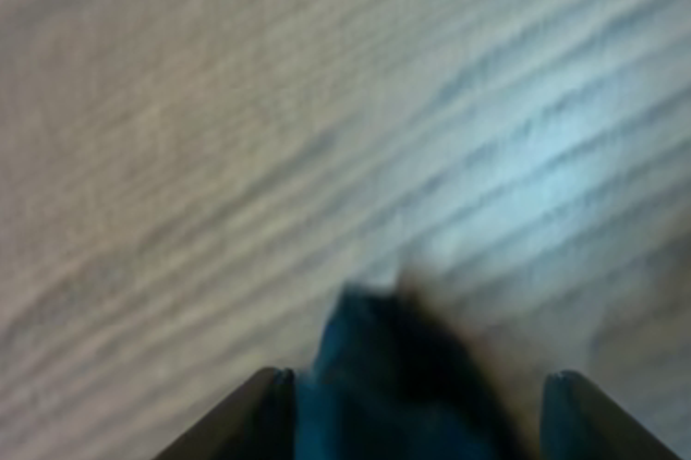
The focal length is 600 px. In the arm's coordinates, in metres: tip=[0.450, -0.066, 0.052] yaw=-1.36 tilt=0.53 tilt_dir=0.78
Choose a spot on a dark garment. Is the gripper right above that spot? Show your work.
Dark garment: at (377, 436)
Where the gripper would land: (486, 323)
Offset right in the picture ≈ -0.022 m
Offset up in the picture ≈ -0.024 m
Picture right, in the arm's axes = (cos(yaw), sin(yaw)) = (cos(-1.36), sin(-1.36)) = (0.209, -0.978)
Picture up, in the arm's axes = (-sin(yaw), cos(yaw)) = (0.978, 0.209)
Move = offset right × picture right + offset up × picture up = -0.022 × (0.209, -0.978) + (-0.024) × (0.978, 0.209) = (-0.028, 0.016) m
Target = tip + move = (0.450, -0.066) + (-0.028, 0.016) = (0.422, -0.050) m
Distance to move = √((-0.028)² + 0.016²) = 0.032 m
Lined up (within 0.02 m)? 0.032 ≥ 0.02, so no
